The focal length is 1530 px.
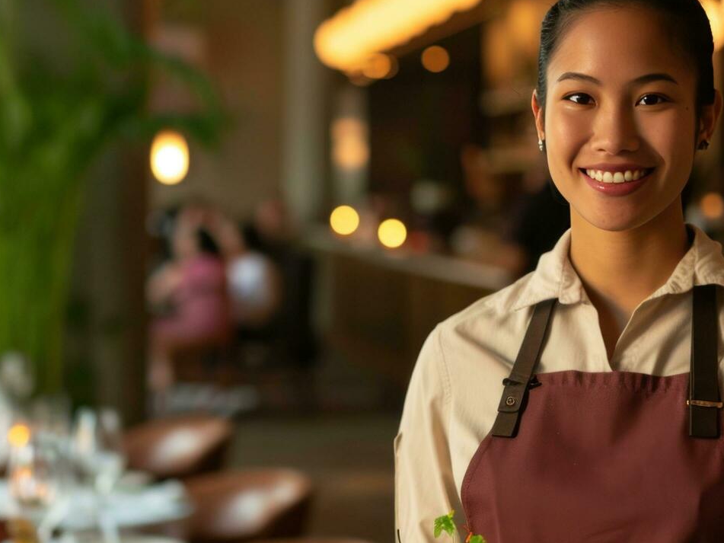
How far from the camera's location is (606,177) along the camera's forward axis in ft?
4.63

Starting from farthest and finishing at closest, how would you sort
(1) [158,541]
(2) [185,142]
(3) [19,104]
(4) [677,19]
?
(2) [185,142]
(3) [19,104]
(1) [158,541]
(4) [677,19]

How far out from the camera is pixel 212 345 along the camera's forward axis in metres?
11.5

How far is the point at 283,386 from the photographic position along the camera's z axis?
1290 cm

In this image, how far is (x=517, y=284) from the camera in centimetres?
159

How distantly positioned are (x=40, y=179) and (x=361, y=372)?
7.99m

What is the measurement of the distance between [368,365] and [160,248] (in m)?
3.16

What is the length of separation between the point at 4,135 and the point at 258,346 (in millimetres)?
6237

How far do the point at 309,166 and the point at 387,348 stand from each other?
5.45 meters

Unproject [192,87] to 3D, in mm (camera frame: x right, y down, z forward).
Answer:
(-737, -799, 6677)

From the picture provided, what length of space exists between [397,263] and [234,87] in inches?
327

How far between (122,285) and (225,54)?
45.2 feet

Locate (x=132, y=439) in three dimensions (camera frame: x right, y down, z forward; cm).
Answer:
(-89, 65, 587)

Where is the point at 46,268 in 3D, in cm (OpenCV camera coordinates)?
(-138, -1, 666)

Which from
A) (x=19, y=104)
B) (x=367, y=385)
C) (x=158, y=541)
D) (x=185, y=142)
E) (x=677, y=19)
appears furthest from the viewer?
(x=367, y=385)

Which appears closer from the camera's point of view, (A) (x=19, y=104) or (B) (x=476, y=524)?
(B) (x=476, y=524)

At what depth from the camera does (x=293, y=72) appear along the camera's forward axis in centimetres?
1923

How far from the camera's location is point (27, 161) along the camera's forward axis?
6.56 metres

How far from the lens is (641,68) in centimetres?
141

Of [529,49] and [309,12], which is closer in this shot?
[529,49]

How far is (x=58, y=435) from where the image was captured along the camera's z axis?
14.7ft

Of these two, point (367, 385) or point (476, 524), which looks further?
point (367, 385)

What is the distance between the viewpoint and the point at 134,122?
6695mm
